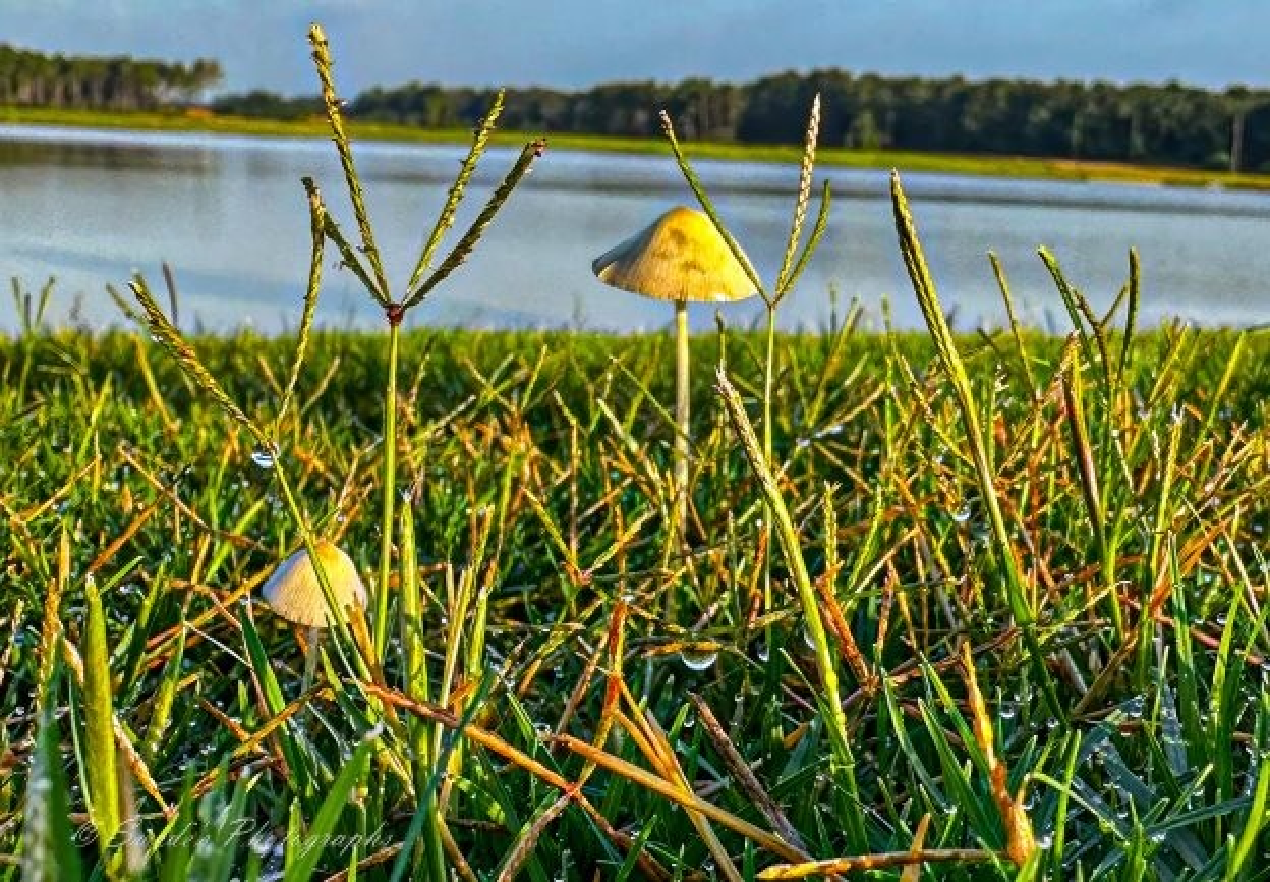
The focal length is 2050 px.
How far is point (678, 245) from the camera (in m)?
0.442
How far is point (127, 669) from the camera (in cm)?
36.1
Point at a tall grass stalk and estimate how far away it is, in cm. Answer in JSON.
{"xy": [973, 441], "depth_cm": 29.9}
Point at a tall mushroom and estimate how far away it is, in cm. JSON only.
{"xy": [676, 280], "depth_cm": 43.9}
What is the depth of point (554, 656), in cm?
38.2
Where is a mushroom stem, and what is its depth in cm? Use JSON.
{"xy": [682, 420], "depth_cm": 43.2}
